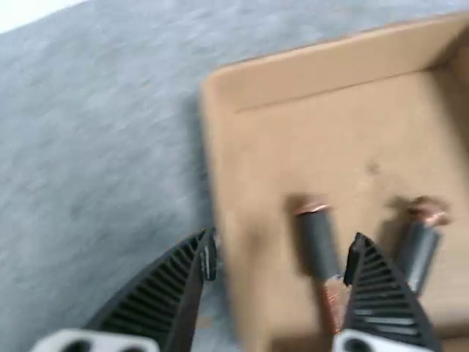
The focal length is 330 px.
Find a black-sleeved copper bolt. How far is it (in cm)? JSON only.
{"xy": [319, 253], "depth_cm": 16.8}
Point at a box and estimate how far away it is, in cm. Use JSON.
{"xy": [357, 119], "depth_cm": 20.3}
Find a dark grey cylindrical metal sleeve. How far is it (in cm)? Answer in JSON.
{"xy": [419, 246], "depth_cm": 15.8}
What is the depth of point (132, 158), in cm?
22.6
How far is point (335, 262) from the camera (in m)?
0.166
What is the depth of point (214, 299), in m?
0.184
